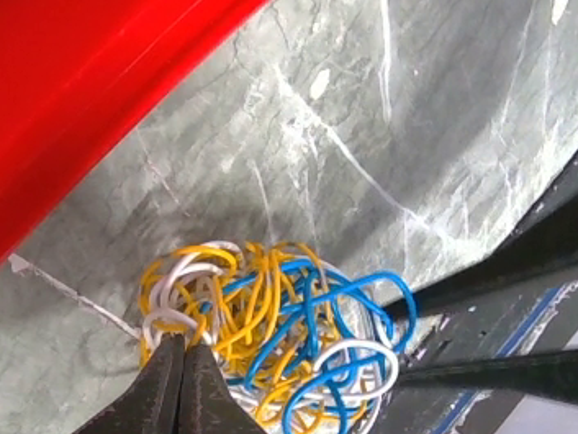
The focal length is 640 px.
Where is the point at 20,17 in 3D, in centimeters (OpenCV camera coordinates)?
(-4.4, -3.3, 10.3)

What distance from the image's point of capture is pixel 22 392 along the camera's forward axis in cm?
15.6

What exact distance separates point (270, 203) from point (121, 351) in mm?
59

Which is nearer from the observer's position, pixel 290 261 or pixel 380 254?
pixel 290 261

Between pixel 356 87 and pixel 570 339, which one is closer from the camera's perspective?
pixel 356 87

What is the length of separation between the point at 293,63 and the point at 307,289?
2.32 inches

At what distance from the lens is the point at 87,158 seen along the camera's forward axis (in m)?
0.105

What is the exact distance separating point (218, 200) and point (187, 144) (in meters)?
0.020

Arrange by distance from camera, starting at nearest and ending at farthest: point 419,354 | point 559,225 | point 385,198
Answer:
point 559,225 < point 385,198 < point 419,354

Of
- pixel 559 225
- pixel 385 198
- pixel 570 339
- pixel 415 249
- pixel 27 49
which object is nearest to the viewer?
pixel 27 49

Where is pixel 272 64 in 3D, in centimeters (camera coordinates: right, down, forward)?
(-0.5, -3.8, 16.8)

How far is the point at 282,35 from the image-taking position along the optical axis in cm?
16.7

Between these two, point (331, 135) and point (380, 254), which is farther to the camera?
point (380, 254)

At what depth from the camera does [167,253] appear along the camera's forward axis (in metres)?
0.169

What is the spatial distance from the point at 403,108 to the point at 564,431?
1.042 feet

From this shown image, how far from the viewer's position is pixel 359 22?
18.1cm

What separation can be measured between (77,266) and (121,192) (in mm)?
21

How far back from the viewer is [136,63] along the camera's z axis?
97 millimetres

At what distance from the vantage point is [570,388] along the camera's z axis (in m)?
0.148

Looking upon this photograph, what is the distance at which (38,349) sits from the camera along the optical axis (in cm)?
15.4

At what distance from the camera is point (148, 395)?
0.101 metres

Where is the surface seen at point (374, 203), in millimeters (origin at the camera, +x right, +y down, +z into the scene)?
(27, -4, 216)

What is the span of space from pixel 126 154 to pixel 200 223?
3.1cm
